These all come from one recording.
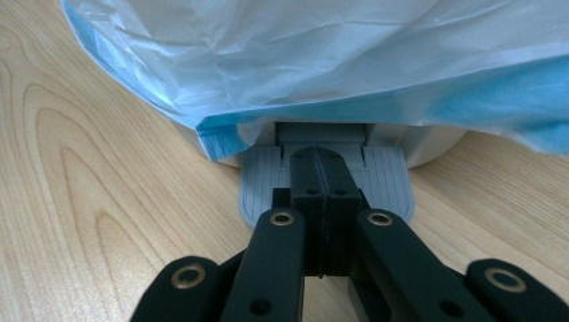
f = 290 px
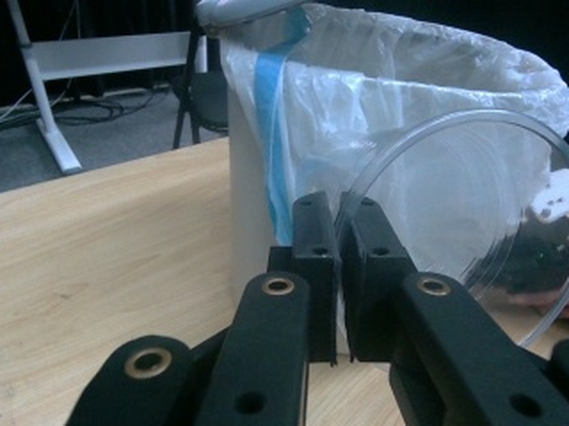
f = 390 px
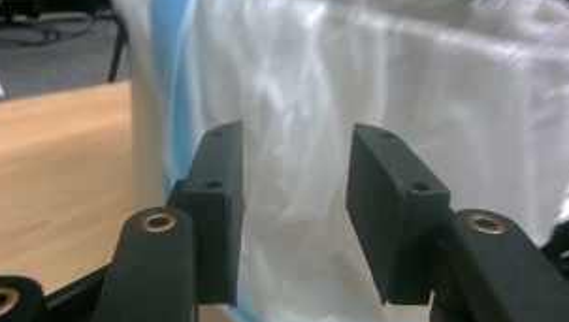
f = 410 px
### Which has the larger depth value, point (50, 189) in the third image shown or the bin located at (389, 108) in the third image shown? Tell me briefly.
Probably point (50, 189) in the third image shown.

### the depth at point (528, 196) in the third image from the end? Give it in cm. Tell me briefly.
Depth: 13.0 centimetres.

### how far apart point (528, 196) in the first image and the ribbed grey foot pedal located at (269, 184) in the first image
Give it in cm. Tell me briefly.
Somewhere around 11.8 centimetres.

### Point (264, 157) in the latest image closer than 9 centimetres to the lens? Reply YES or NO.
NO

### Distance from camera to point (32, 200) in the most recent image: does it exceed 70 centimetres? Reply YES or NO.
NO

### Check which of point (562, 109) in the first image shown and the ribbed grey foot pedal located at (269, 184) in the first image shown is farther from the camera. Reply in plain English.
Probably the ribbed grey foot pedal located at (269, 184) in the first image shown.

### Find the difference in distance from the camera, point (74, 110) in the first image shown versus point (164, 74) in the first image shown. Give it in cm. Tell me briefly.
Around 8.1 centimetres deeper.

